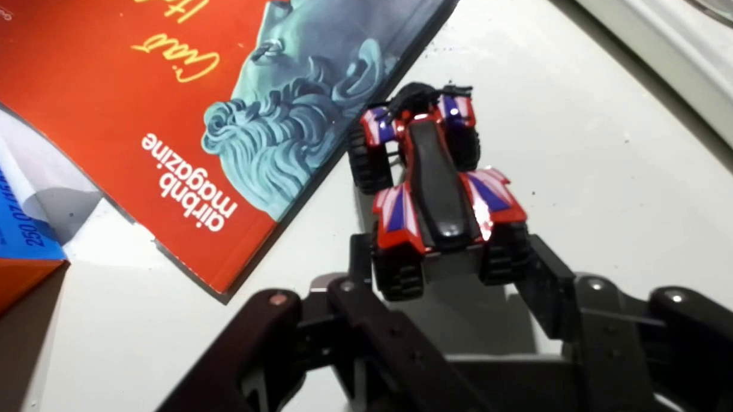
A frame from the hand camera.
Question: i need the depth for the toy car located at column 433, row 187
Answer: 13.1 cm.

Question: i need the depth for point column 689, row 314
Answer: 10.9 cm.

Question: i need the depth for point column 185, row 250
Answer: 21.6 cm.

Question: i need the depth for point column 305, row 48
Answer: 21.8 cm.

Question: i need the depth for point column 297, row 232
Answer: 21.2 cm.

